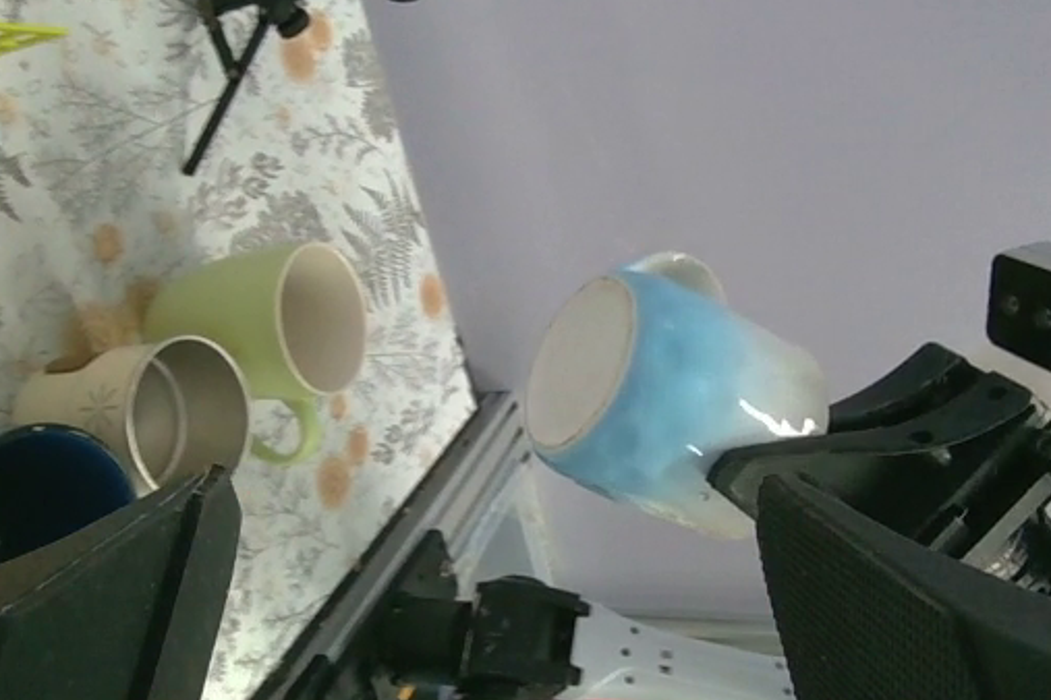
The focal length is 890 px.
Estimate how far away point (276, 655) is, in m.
0.57
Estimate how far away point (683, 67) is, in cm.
71.7
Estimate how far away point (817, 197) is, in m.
0.73
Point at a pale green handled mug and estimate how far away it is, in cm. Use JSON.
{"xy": [270, 301], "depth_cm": 43.5}
